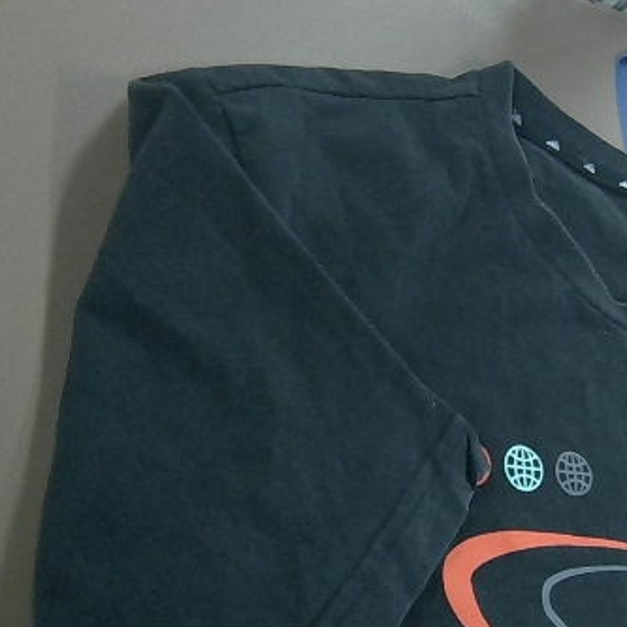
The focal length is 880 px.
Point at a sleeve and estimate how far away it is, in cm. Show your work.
Location: (260, 490)
Opposite edges: (55, 463), (459, 526)
Size in the image = √((459 − 55)² + (526 − 463)²) = 409 px
True size ≈ 13.0 cm
Depth = focal length × true size / size in the image = 880 × 13.0 / 409 = 28.0 cm
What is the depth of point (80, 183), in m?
0.28
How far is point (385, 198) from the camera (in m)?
0.33
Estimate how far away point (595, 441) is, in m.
0.35
